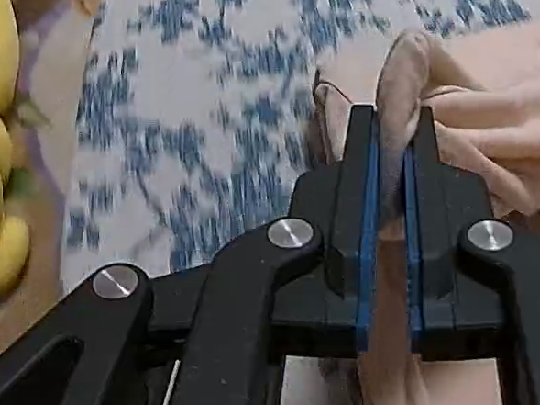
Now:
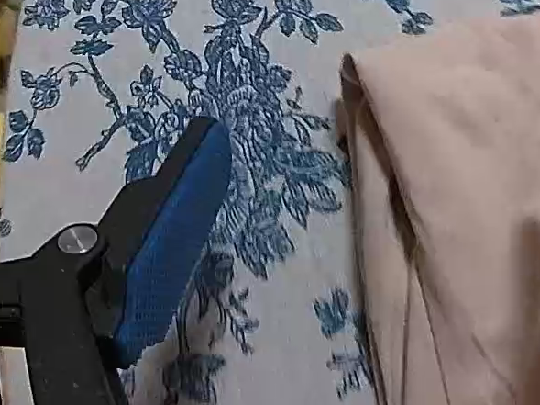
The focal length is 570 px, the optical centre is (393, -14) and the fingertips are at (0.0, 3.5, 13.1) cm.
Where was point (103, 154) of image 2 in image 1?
[150, 251]
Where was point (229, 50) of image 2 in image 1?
[250, 178]
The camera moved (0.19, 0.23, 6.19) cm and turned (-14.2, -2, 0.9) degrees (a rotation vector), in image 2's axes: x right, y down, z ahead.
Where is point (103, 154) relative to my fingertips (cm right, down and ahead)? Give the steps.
Same point in image 1: (150, 251)
Lens distortion: noticeable, but triangulation still works here
With the camera's turn undone = (150, 251) rotated by (14.2, 2, -0.9) degrees = (194, 95)
Disparity in x = 194 - 103 = 91 px
Pixels from centre = 194 - 393 = -199 px
Depth = (focal length * move right - pixels from centre * move ahead) / disparity = (570 * 0.19 - (-199) * 6.19) / 91 = (108.3 - (-1231.81)) / 91 = 1340.11 / 91 = 14.7 cm
Right of the camera: about -8.6 cm
Down from the camera: about 5.0 cm
From the fingertips = (right, down, depth) - fingertips = (-8.6, 5.0, 14.7) - (0.0, 3.5, 13.1) = (-8.6, 1.5, 1.6) cm
If I closed now, would that point be between the fingertips? no
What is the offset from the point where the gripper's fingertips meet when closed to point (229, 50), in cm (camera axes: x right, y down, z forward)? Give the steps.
Same point in image 1: (250, 178)
Lens distortion: too large to triangulate
Depth by eye: about 17.8 cm
Right of the camera: about -5.3 cm
Down from the camera: about 2.1 cm
From the fingertips = (right, down, depth) - fingertips = (-5.3, 2.1, 17.8) - (0.0, 3.5, 13.1) = (-5.3, -1.4, 4.7) cm
If I closed now, would that point be between the fingertips? no
